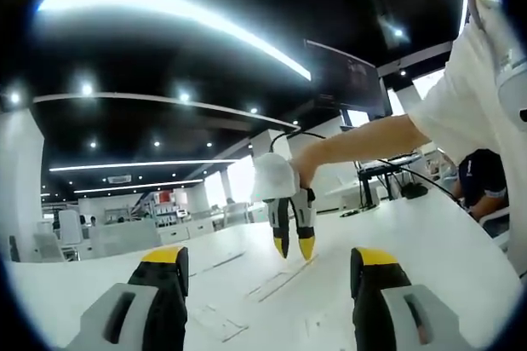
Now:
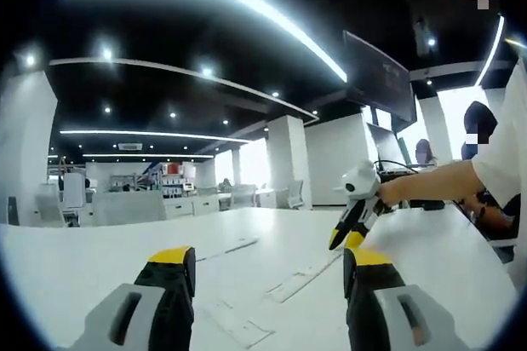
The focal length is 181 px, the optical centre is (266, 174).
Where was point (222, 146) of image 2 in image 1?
[210, 169]
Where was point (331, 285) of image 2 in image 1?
[305, 284]
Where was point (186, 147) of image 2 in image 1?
[174, 174]
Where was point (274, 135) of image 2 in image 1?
[259, 151]
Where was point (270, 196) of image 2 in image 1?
[263, 211]
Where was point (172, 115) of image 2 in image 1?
[156, 144]
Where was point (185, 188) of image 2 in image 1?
[179, 215]
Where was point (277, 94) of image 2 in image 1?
[256, 110]
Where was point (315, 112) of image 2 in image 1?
[295, 122]
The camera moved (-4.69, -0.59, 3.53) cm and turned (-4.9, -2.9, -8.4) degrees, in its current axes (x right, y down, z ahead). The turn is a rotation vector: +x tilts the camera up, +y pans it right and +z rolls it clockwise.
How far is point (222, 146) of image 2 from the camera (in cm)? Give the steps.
In image 1: (210, 169)
Lens distortion: small
With the camera's turn undone = (210, 169) rotated by (4.9, 2.9, 8.4) degrees = (222, 146)
Parallax in x = 222 − 222 = 0 px, too small to triangulate
Estimated depth ≈ 587.3 cm
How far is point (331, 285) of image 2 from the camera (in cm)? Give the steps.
In image 1: (305, 284)
Lens distortion: too large to triangulate
Estimated depth ≈ 21.8 cm
